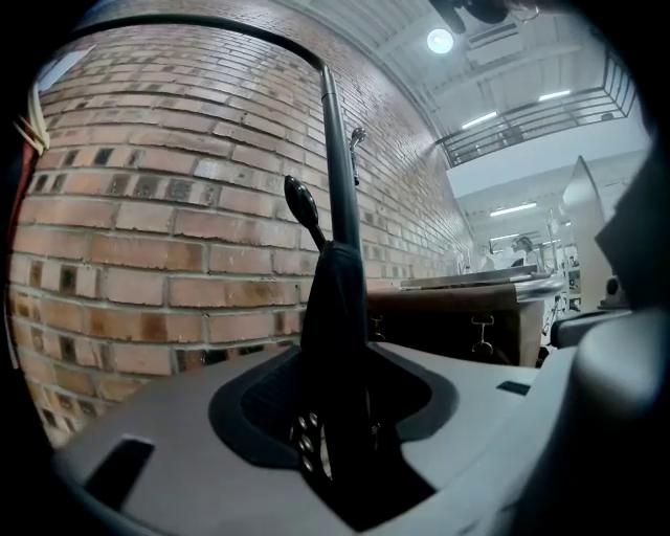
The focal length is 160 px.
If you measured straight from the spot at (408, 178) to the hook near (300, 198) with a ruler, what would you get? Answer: I get 1080 millimetres.
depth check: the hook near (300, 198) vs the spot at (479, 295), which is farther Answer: I think the spot at (479, 295).
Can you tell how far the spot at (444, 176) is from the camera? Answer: Estimated at 2186 millimetres.
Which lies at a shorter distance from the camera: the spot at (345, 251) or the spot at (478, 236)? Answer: The spot at (345, 251) is in front.
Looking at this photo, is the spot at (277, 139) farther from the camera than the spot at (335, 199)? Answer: yes
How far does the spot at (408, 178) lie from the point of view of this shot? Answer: About 910 millimetres from the camera.
